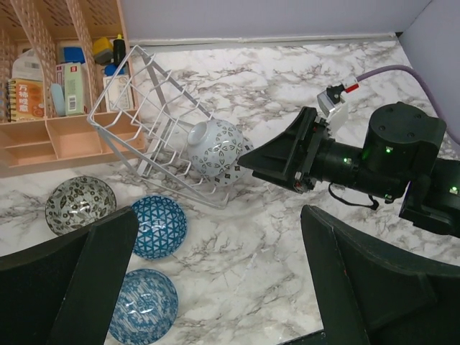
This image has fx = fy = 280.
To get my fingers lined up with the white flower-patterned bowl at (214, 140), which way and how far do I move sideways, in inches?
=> left: 0.8
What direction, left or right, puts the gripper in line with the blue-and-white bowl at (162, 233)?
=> left
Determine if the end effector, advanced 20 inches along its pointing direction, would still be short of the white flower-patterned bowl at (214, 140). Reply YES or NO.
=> NO
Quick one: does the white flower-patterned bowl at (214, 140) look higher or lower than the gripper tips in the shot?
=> higher
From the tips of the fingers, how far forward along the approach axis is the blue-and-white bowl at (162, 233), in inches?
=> 6.8
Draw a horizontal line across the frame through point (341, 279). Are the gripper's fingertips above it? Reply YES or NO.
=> YES
